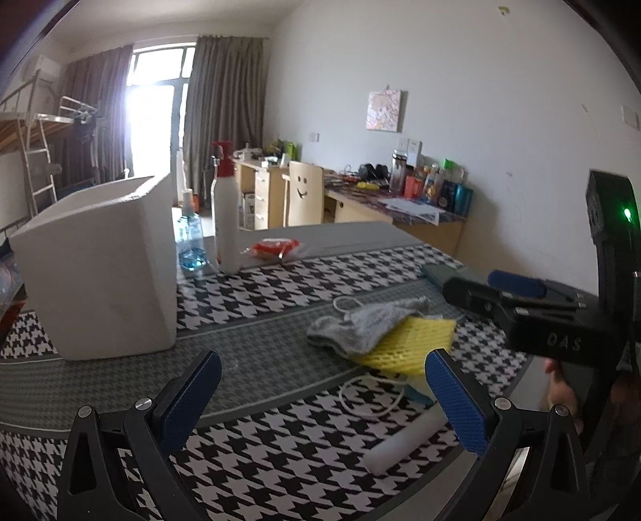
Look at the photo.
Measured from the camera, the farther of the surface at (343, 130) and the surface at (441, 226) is the surface at (343, 130).
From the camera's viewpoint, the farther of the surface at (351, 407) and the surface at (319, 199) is the surface at (319, 199).
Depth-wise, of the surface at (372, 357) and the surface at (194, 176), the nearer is the surface at (372, 357).
